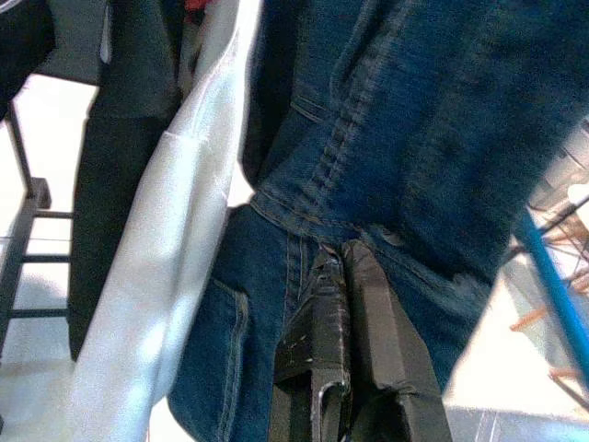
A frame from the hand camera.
> What's the camera depth reading for the point at <525, 177>? Give it in centimetres. Just the number.
9.4
> Depth to the point at <276, 365>, please. Give it in centimetres. Just the number.
6.9
> The point at <431, 81>: less than 6 cm from camera?
No.
> Is the point at <316, 198> in excess of 28 cm from the lens?
No.
> In this picture, how far from the camera is the point at <542, 60>? Give it in centimetres. Just the number.
9.6
